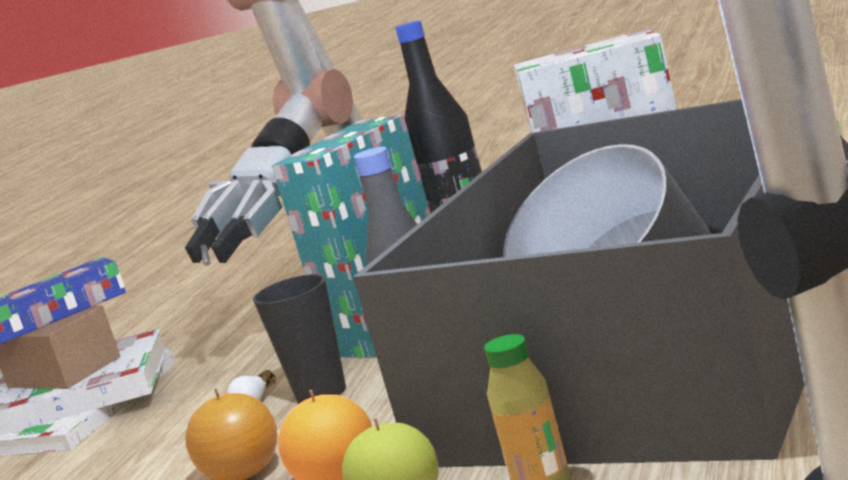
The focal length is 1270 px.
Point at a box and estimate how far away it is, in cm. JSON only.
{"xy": [60, 352], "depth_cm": 133.0}
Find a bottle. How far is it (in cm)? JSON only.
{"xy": [523, 413], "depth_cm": 91.5}
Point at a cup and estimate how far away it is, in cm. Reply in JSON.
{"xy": [303, 334], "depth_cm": 120.4}
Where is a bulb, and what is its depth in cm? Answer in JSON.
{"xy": [253, 384], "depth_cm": 125.4}
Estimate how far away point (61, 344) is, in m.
1.332
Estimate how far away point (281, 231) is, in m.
1.951
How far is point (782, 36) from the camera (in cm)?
68.7
